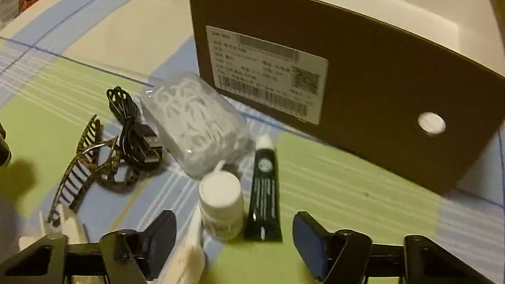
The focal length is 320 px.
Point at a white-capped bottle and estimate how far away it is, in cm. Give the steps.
Pixel: (221, 206)
Edge pixels: (199, 208), (243, 199)
Size in the image = √((243 − 199)² + (208 − 199)²) = 45 px
Real size ≈ 2.7 cm
Distance from the camera = focal length × real size / size in the image = 320 × 2.7 / 45 = 19.2 cm
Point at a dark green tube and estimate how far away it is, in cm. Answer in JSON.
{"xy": [264, 191], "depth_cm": 22.3}
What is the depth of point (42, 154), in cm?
25.9
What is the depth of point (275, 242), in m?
0.209
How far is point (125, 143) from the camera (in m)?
0.240
